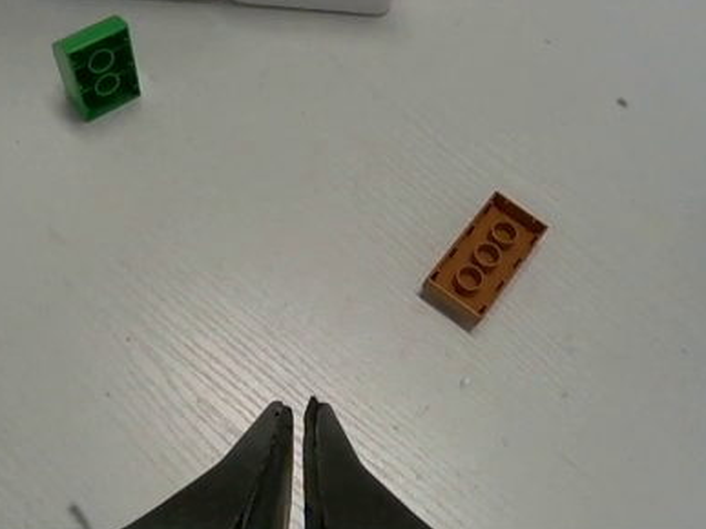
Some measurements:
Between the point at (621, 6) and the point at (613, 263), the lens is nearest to the point at (613, 263).
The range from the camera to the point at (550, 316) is 347 millimeters.
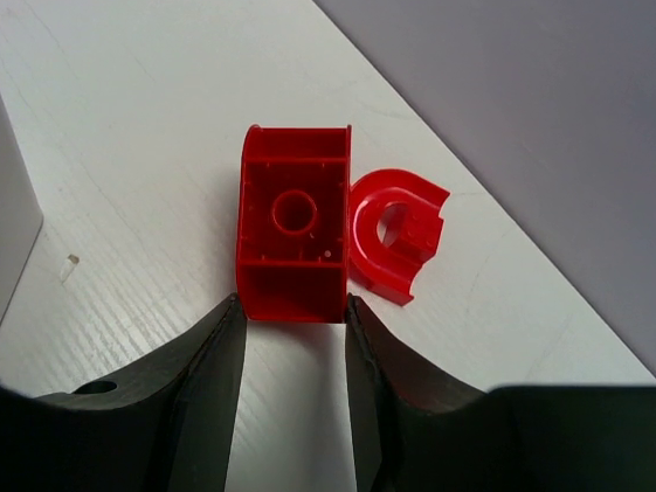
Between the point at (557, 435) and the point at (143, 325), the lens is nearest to the point at (557, 435).
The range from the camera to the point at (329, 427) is 152 millimeters.
